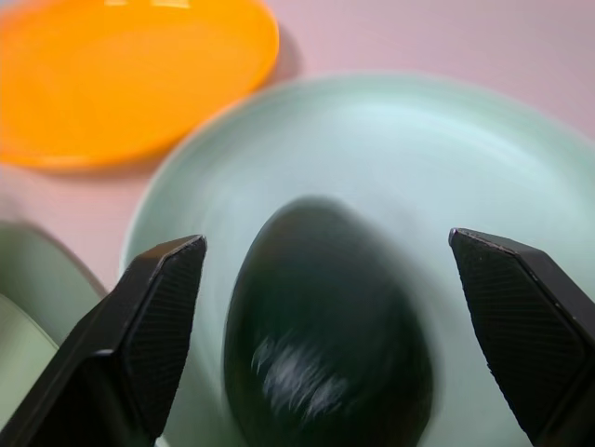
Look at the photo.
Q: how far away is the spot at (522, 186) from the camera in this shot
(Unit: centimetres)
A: 16.5
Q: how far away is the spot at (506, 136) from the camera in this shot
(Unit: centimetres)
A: 18.0
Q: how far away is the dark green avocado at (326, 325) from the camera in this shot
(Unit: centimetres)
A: 8.9
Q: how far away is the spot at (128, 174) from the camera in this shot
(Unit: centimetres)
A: 17.4
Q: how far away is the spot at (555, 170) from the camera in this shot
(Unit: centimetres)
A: 16.7
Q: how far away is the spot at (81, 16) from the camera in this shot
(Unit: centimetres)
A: 27.1
